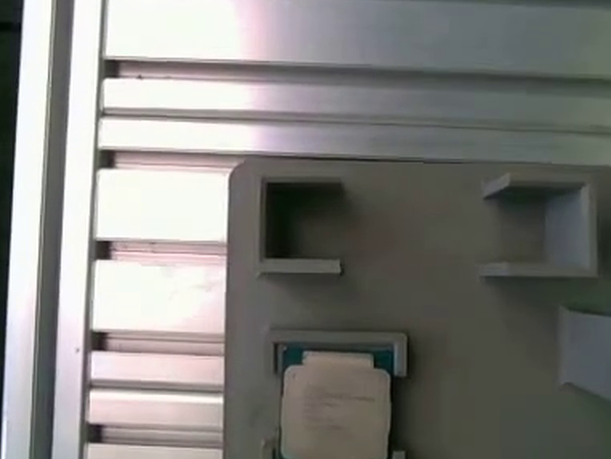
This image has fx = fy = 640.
> Give the 3D distance separating the point at column 108, row 117 and the grey tray seen at column 481, row 339. I need it in inches. Return JSON.
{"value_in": 7.4}
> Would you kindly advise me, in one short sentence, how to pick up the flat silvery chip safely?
Please hold it gently by its edges and avoid touching the contacts underneath.
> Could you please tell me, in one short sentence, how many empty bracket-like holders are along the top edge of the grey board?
There are two empty bracket-like holders along the top edge.
> depth from camera for the point at column 520, row 430
I need it in inches. Return JSON.
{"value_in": 10.4}
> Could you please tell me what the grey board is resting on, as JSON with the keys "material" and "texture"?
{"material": "silvery metal", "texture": "grooved with parallel slots"}
